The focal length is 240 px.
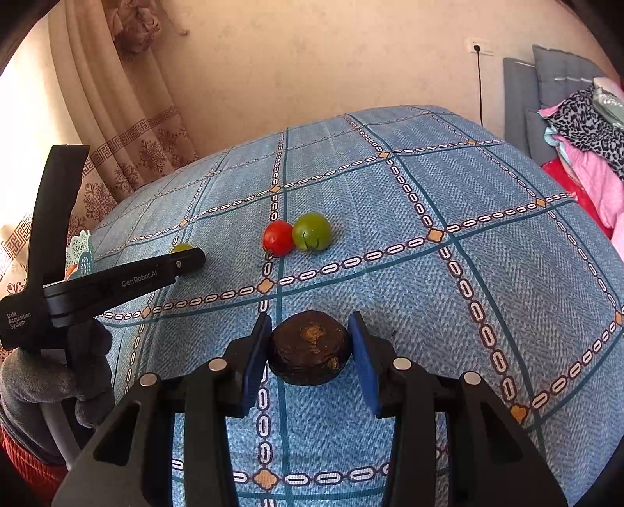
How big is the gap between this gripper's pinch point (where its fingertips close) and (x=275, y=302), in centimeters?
3.7

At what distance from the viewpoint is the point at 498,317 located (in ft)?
0.320

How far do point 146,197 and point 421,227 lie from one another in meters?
0.481

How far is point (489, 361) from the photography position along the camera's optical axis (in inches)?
3.40

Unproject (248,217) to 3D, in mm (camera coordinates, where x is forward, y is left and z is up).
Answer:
(234, 62, 40)

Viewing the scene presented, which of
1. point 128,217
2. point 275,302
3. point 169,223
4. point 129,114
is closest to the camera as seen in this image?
point 275,302

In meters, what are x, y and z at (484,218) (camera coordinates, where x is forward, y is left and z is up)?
(0.146, -0.132, 0.030)

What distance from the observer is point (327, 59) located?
757 millimetres

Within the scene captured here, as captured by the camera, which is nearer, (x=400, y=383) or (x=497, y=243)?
(x=400, y=383)

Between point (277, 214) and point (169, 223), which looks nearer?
point (277, 214)

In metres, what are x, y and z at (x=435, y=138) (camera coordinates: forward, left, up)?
(0.245, -0.157, 0.149)

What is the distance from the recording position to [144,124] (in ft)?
1.906

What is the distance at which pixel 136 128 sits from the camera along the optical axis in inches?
22.34

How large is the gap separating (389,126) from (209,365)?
353 millimetres

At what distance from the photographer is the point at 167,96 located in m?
0.751

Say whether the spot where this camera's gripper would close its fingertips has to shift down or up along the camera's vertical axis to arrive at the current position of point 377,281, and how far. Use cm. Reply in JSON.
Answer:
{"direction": "up", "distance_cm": 2.1}

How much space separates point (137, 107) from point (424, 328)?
938 mm

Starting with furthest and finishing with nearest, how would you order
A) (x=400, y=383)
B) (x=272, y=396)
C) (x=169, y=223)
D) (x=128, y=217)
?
(x=128, y=217) → (x=169, y=223) → (x=272, y=396) → (x=400, y=383)

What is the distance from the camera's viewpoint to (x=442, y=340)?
0.345 ft

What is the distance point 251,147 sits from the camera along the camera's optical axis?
1.347ft

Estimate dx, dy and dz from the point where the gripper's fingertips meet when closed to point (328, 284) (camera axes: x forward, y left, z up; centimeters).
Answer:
(2.5, -1.1, 1.9)

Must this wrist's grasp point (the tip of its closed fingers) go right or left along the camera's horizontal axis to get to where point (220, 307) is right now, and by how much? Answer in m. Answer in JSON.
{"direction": "left", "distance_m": 0.067}

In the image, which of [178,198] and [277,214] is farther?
[178,198]

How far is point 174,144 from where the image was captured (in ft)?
2.916

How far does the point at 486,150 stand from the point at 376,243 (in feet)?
0.674

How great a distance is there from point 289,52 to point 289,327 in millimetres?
1084

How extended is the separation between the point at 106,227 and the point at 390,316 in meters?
0.553
